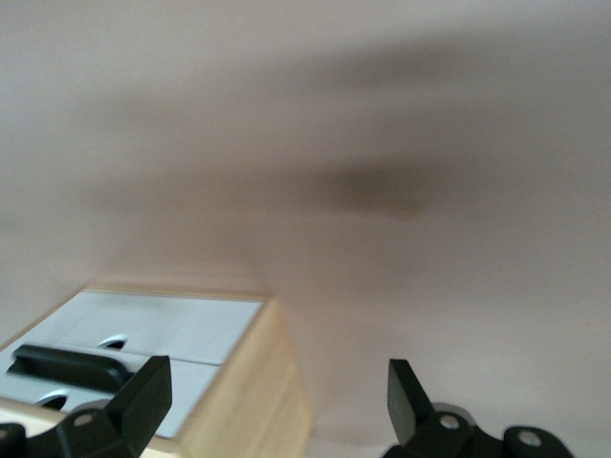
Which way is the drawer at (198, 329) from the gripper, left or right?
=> left
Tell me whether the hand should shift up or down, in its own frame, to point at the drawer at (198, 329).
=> down
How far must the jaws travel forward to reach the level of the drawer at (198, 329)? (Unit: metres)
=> 0.269
